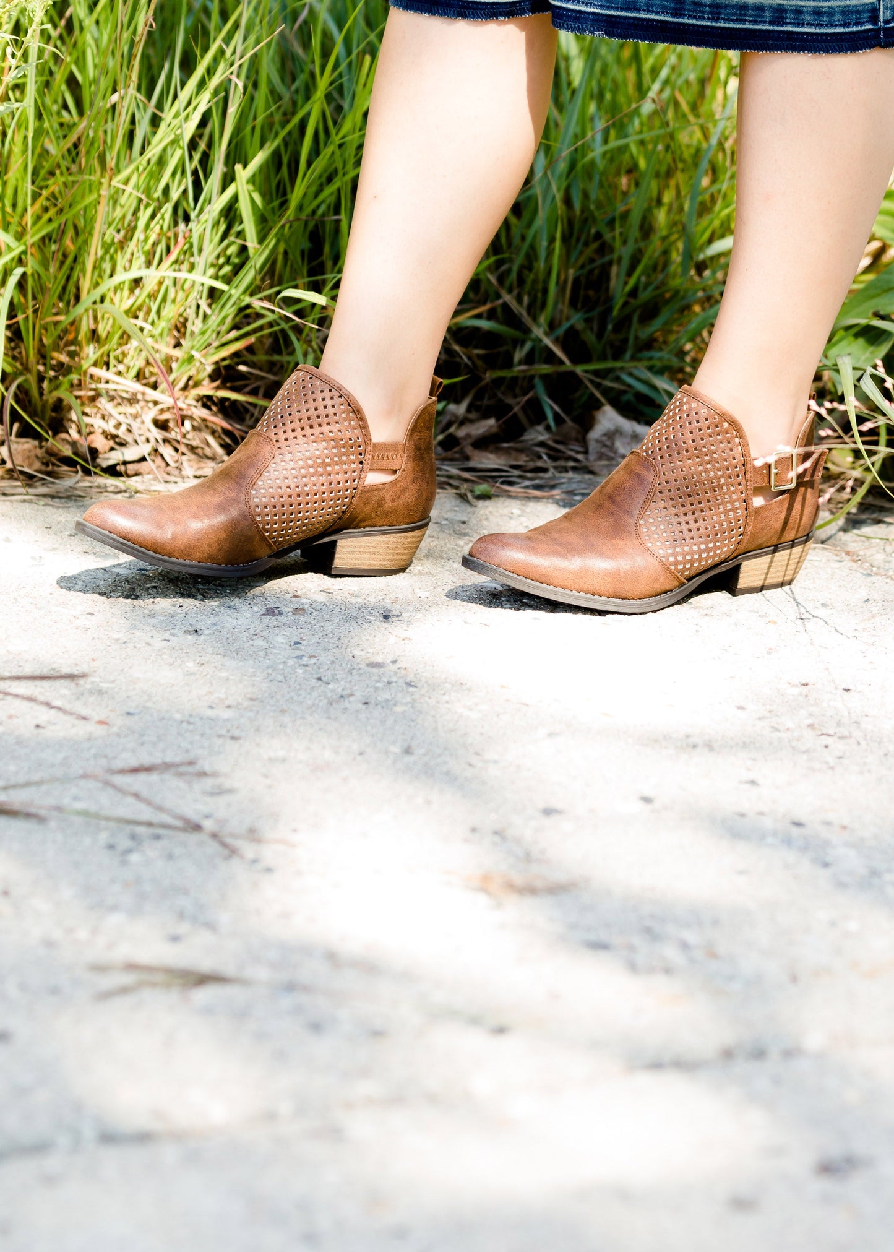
Between pixel (863, 944) and the boot sole at (333, 552), the nearer to the camera turns out to be pixel (863, 944).
The distance from the camera to the tan ankle bootie at (670, 520) is 1.28 m.
Pixel (447, 156) appears at a camera distance of 1.26 m.
Seen from the camera, pixel (654, 986) lies at a depth of 0.89 m.
The actual distance between the tan ankle bootie at (670, 520) and the boot sole at (333, 552) is close to 0.24 m.
The segment joining pixel (863, 944) and pixel (463, 166) has a length of 0.61 m.
